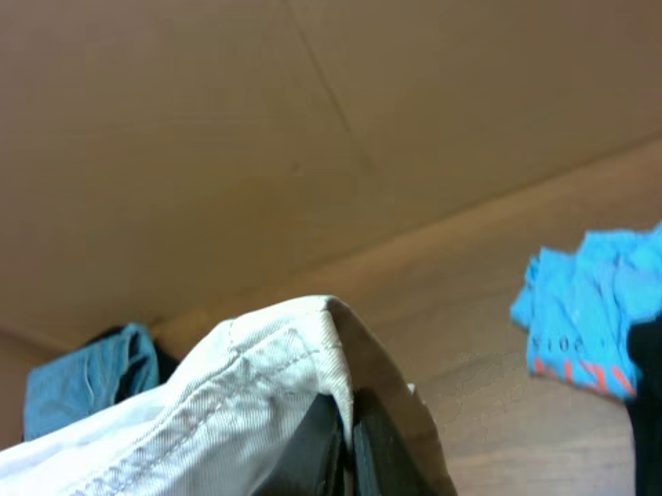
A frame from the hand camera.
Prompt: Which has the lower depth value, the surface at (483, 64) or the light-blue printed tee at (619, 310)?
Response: The light-blue printed tee at (619, 310).

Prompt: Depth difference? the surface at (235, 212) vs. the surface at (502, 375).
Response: 18.4 cm.

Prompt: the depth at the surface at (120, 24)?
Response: 51.5 cm.

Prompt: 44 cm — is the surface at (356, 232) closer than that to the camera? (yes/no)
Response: No.

